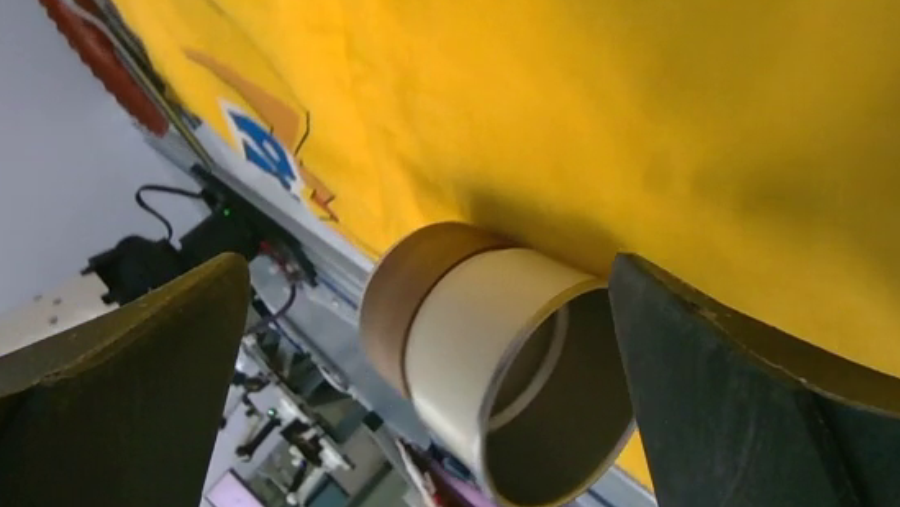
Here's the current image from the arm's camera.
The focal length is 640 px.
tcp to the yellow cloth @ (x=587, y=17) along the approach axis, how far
3.5 cm
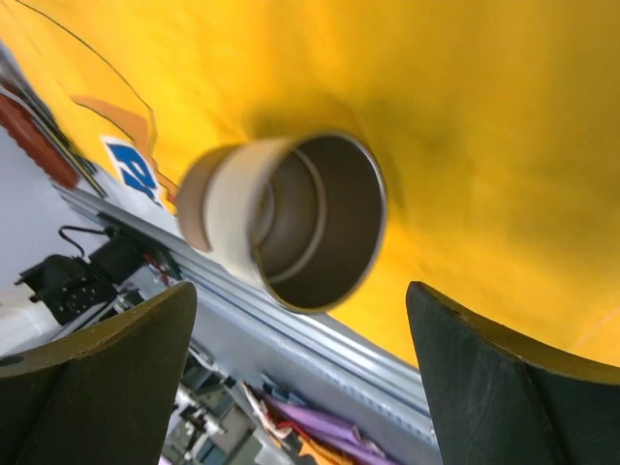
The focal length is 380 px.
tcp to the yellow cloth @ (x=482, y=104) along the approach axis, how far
3.1 cm
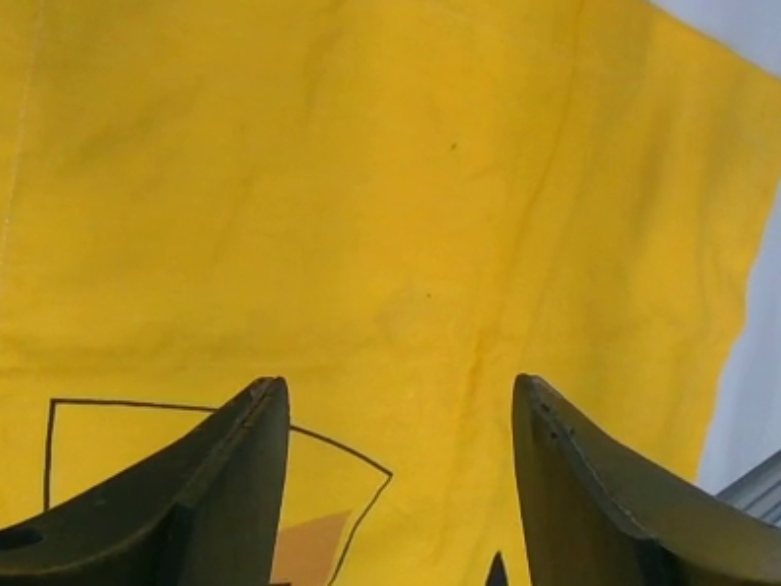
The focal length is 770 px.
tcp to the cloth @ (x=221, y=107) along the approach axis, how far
13.1 cm
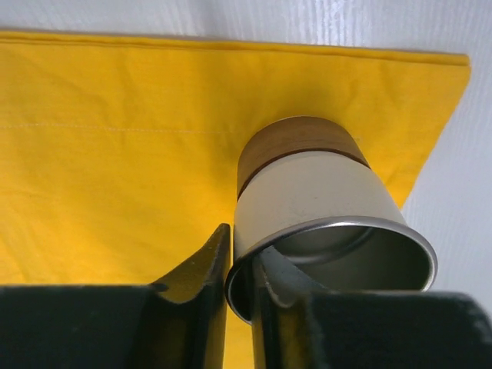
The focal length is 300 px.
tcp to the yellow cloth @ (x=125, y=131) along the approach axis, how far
4.6 cm
